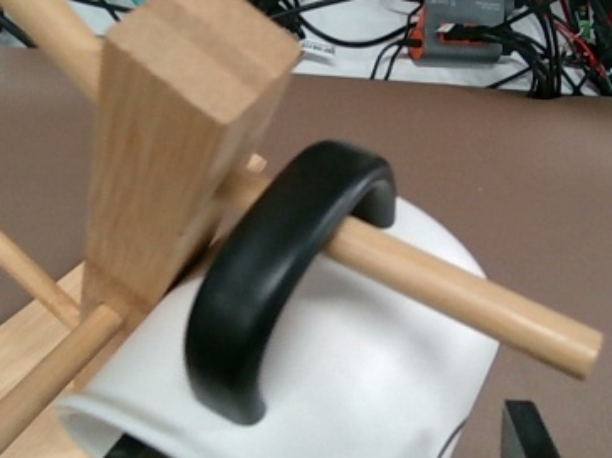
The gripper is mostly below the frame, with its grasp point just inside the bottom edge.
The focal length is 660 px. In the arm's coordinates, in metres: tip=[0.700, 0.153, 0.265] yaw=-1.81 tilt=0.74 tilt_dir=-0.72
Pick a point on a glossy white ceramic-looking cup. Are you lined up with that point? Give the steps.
Glossy white ceramic-looking cup: at (327, 426)
Going straight down, the gripper lands at: (342, 444)
Error right in the image: about -0.013 m
Error up in the image: about -0.002 m
Image right, in the arm's axes = (cos(yaw), sin(yaw)) = (cos(-1.81), sin(-1.81)) = (-0.237, -0.972)
Image up, in the arm's axes = (-sin(yaw), cos(yaw)) = (0.972, -0.237)
Move = error right * image right + error up * image up = -0.013 * (-0.237, -0.972) + (-0.002) * (0.972, -0.237) = (0.001, 0.013) m
Goal = tip + move = (0.700, 0.153) + (0.001, 0.013) = (0.701, 0.166) m
Length of the move = sqrt(0.001^2 + 0.013^2) = 0.013 m
Lined up (within 0.02 m)? 0.013 < 0.02, so yes
